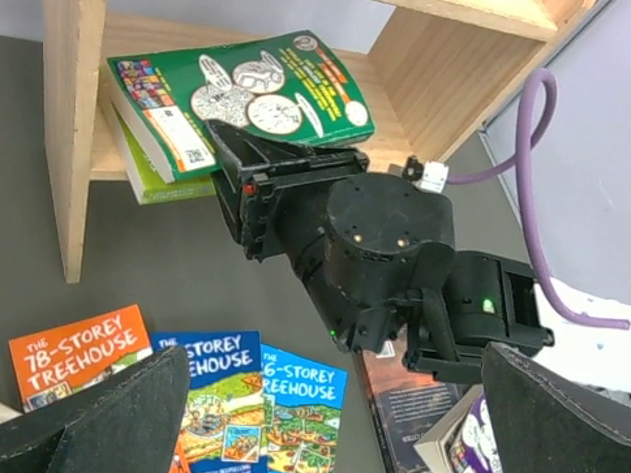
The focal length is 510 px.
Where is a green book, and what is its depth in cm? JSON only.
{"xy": [282, 87], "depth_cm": 43.8}
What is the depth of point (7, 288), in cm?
55.6
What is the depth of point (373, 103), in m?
0.635
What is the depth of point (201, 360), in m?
0.583
